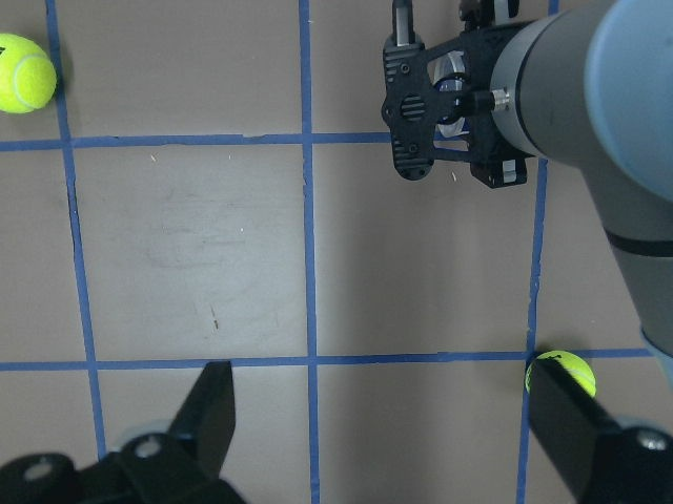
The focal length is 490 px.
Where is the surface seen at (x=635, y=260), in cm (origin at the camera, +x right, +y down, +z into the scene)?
(13.4, 0.3, 22.1)

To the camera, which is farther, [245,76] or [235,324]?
[235,324]

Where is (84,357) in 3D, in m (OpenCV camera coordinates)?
(-0.273, 0.111, 0.522)

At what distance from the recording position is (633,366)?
53.5cm

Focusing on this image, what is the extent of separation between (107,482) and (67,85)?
1.624 feet

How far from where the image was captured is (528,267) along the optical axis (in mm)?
517

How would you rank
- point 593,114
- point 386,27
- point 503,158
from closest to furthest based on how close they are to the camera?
point 593,114, point 503,158, point 386,27

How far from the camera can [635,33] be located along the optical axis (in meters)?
0.171

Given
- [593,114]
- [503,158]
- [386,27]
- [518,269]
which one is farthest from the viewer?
[518,269]

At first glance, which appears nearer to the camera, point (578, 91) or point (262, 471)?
point (578, 91)

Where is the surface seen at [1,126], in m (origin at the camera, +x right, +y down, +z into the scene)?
(-0.339, -0.128, 0.487)

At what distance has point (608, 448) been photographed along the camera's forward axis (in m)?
0.105

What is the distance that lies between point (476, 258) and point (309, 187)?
19.1 cm

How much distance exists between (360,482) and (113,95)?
0.488m

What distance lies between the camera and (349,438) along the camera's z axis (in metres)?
0.539

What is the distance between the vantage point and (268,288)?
0.515 metres

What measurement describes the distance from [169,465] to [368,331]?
0.437 meters

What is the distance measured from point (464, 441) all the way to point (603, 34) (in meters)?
0.463

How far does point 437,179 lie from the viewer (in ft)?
1.653

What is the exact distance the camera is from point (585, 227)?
1.682 feet

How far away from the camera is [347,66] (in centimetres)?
48.7

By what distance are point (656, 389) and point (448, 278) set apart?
10.53 inches

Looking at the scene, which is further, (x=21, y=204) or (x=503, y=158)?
(x=21, y=204)
